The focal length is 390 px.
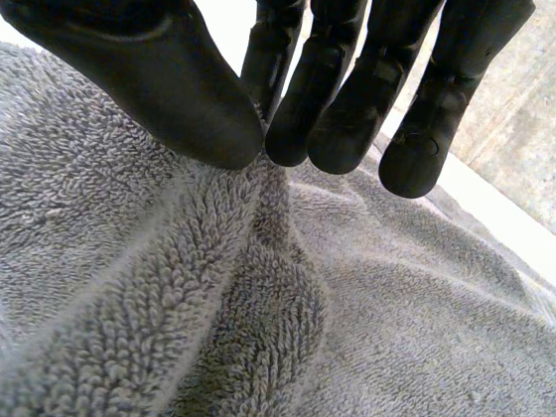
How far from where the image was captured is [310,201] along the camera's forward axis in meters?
0.278

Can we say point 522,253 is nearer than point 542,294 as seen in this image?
No

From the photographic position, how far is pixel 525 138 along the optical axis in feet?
1.955

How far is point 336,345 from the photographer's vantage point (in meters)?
0.188

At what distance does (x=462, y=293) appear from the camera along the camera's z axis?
258 mm

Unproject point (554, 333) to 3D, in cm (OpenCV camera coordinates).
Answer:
(19.5, 8.8, 27.2)

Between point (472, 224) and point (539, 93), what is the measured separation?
1.085ft

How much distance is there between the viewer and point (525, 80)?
0.589 metres

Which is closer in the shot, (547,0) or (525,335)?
(525,335)

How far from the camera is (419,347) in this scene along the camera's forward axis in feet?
0.685

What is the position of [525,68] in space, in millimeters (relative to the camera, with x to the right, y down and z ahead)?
(384, -218, 588)

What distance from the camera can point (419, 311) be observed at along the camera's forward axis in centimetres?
23.2

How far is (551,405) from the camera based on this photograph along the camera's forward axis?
22.4cm

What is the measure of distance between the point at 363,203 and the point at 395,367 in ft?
0.473

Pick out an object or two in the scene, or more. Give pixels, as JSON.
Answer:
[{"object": "towel", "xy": [270, 310]}]

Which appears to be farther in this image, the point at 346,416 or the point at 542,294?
the point at 542,294

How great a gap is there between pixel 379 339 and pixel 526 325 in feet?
0.441

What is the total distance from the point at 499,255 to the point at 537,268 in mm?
191
